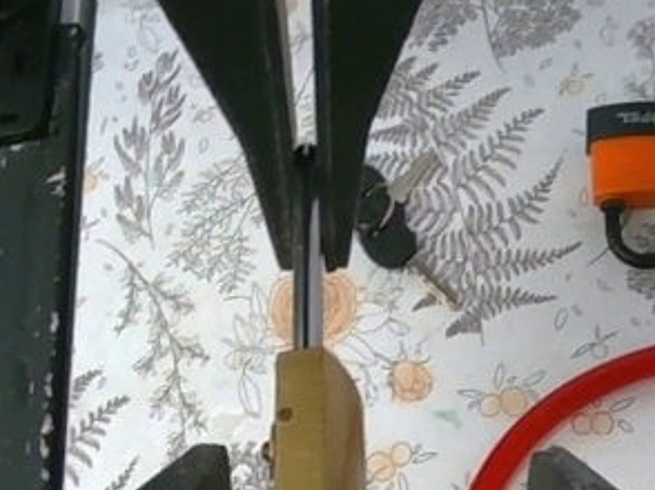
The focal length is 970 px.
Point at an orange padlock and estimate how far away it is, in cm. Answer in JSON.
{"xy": [640, 134], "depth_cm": 40.8}
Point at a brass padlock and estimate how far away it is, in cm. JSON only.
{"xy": [317, 457], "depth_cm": 13.4}
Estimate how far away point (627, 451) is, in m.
0.384
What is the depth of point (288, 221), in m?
0.183
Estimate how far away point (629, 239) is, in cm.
41.6
